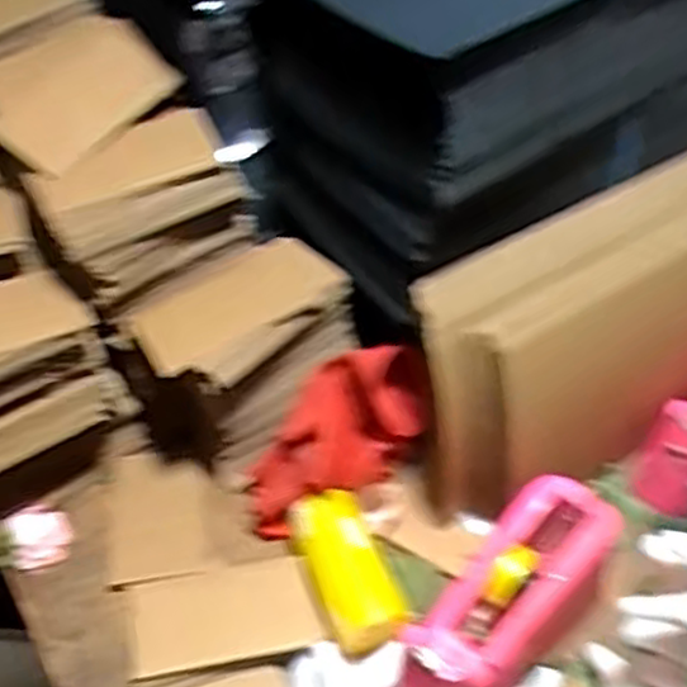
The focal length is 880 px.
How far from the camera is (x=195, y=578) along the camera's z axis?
72.4 cm

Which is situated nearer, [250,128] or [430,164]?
[430,164]

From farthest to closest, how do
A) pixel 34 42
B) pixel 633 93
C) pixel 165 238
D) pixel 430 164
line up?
1. pixel 34 42
2. pixel 165 238
3. pixel 633 93
4. pixel 430 164

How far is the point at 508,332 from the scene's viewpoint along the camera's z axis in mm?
606

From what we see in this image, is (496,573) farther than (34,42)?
No

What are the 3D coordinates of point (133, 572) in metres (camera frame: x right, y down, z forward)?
(-0.180, 0.196, 0.738)

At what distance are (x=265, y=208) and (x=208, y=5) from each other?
0.157m

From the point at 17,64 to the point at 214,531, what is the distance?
1.483ft

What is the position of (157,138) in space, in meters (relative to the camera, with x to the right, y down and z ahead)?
(-0.151, -0.164, 0.737)

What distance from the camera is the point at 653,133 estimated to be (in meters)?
0.675

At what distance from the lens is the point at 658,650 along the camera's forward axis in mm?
560

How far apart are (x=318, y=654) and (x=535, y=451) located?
23.6cm

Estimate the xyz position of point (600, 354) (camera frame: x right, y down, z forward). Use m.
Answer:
(0.194, 0.010, 0.672)

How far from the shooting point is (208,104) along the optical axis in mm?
749

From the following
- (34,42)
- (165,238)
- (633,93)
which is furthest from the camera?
(34,42)

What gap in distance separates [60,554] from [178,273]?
26.9cm

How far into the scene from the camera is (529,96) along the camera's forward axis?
1.872 ft

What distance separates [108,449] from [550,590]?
17.39 inches

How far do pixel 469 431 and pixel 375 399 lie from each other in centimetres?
8.8

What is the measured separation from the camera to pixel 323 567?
67.0 centimetres

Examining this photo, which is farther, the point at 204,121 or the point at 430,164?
the point at 204,121

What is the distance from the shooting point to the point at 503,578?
0.613 m

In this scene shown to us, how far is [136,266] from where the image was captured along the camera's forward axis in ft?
2.319
